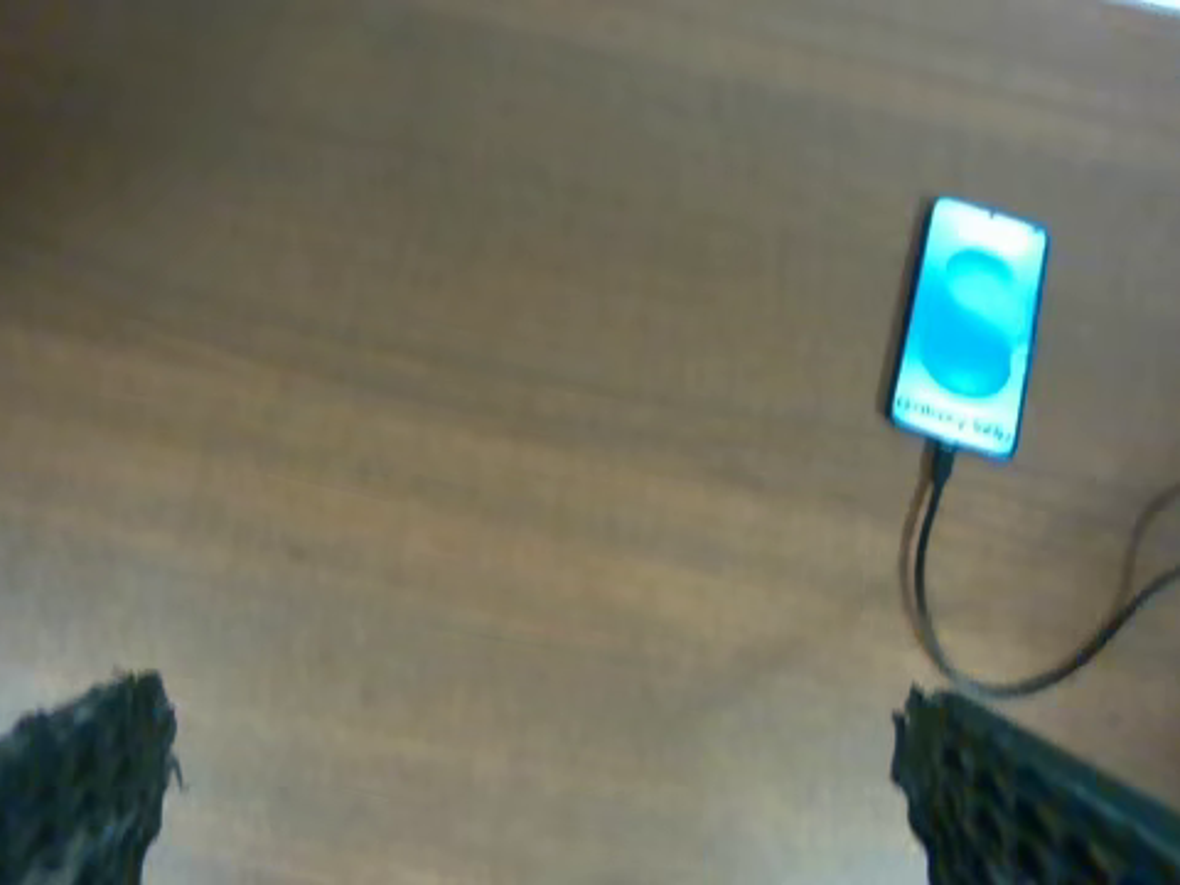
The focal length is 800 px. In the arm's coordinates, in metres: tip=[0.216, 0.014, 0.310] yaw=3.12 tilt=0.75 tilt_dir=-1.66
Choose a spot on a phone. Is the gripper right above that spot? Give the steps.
Phone: pixel (957, 392)
Spot straight below the gripper: (498, 695)
Offset right in the image ~ 0.263 m
Offset up in the image ~ 0.172 m
Image right, in the arm's axes = (cos(yaw), sin(yaw)) = (cos(3.12), sin(3.12)) = (-1.000, 0.022)
Image up, in the arm's axes = (-sin(yaw), cos(yaw)) = (-0.022, -1.000)
Move = offset right * image right + offset up * image up = 0.263 * (-1.000, 0.022) + 0.172 * (-0.022, -1.000) = (-0.267, -0.166) m
New position = tip + move = (0.216, 0.014) + (-0.267, -0.166) = (-0.051, -0.152) m
Length of the move = sqrt((-0.267)**2 + (-0.166)**2) = 0.314 m
Lined up (within 0.02 m)? 0.314 >= 0.02, so no
